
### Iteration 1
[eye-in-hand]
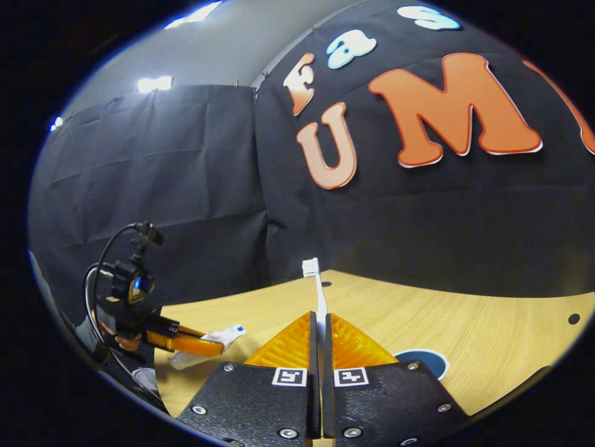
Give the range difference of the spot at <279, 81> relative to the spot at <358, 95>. 30.2 centimetres.
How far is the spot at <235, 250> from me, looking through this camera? 91.3 centimetres.
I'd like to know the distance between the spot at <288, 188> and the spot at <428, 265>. 64.0 centimetres.
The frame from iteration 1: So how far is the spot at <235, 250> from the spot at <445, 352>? 90.9 centimetres.
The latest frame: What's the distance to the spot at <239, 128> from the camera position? 91.5 centimetres.

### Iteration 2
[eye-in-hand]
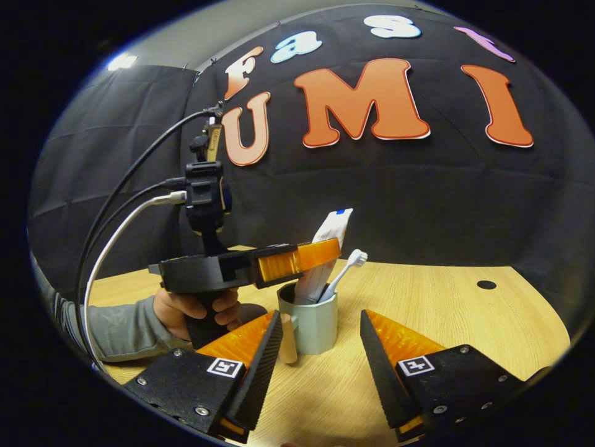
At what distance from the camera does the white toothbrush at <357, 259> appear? 19.5 centimetres.
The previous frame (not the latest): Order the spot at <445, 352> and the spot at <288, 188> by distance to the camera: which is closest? The spot at <445, 352>.
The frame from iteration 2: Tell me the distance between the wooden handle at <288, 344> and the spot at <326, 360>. 5.5 centimetres.
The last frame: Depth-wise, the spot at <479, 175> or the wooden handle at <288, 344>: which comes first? The wooden handle at <288, 344>.
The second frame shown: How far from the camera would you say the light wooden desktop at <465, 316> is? 18.8 centimetres.
